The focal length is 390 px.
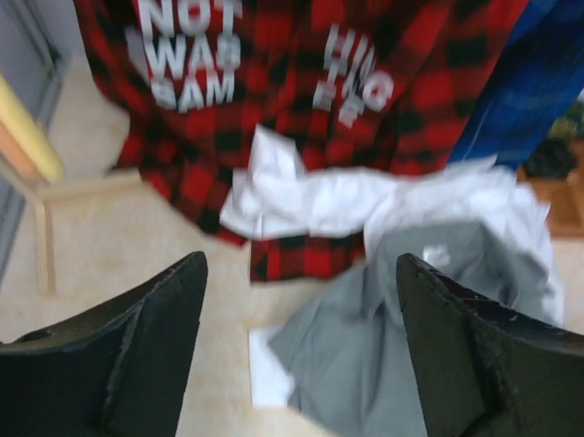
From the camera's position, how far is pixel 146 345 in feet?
0.311

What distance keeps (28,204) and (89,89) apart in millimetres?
226

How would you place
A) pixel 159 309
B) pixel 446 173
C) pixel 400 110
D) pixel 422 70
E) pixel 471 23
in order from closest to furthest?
pixel 159 309 → pixel 471 23 → pixel 422 70 → pixel 400 110 → pixel 446 173

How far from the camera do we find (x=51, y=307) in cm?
50.6

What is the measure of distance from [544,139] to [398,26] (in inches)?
18.49

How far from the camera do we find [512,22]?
32.8 cm

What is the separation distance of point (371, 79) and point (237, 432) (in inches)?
17.21

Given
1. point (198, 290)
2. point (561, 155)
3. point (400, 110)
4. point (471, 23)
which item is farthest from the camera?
point (561, 155)

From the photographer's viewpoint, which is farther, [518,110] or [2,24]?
[2,24]

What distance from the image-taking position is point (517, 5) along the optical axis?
1.031 feet

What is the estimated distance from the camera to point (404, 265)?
0.139 m

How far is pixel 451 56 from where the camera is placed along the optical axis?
370 mm

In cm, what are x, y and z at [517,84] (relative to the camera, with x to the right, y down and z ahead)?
(26.8, -16.0, 45.1)

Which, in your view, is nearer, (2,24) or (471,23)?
(471,23)

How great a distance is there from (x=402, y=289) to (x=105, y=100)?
2.148 feet

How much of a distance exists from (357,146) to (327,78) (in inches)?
4.36

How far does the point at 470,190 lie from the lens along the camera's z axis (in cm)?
55.6

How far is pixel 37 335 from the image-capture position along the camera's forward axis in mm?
77

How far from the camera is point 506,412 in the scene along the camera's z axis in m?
0.069

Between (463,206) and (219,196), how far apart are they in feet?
1.173

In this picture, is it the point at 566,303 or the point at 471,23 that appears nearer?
the point at 471,23

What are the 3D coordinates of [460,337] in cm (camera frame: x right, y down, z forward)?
(3.9, 2.7, 8.8)

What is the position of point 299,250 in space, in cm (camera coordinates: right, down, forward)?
(1.1, 4.7, 57.2)
